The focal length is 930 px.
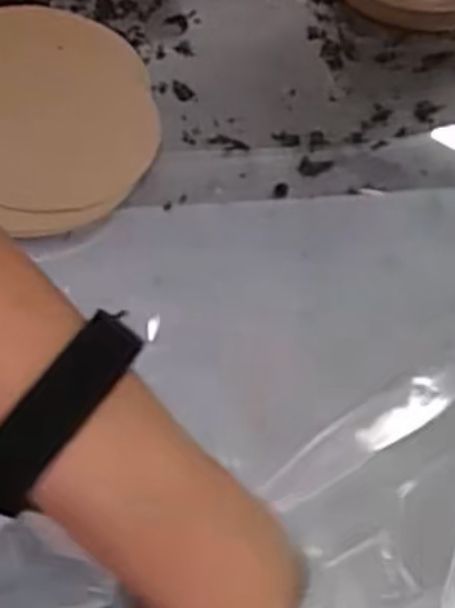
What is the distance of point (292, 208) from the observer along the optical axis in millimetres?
590

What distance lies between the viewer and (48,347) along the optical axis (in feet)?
1.020

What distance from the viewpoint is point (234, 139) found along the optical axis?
2.031ft

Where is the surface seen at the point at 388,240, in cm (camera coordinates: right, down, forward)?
(10.0, -4.0, 59.3)

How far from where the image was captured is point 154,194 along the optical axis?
0.572 metres

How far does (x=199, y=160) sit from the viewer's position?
0.597 metres

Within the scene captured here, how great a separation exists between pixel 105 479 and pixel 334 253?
318 mm

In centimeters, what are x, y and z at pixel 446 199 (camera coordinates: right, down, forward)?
(14.0, -6.8, 60.9)

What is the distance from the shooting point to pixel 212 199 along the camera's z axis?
0.582 metres

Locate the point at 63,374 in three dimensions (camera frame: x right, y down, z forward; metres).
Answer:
(-0.055, 0.023, 0.312)

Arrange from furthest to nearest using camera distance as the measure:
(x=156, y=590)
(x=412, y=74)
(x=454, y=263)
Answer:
(x=412, y=74), (x=454, y=263), (x=156, y=590)

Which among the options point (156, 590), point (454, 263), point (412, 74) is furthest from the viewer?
point (412, 74)

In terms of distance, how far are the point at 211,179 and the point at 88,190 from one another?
82mm

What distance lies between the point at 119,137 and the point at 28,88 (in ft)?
0.247

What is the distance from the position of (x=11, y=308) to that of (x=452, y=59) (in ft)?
1.604

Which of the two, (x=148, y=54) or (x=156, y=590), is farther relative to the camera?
(x=148, y=54)

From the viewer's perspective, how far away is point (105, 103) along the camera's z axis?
587mm

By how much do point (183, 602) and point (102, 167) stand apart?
1.067ft

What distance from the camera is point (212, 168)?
1.947 feet

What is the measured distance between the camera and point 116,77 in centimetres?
60.5

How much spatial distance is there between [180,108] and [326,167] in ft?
0.350

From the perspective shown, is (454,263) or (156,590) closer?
(156,590)
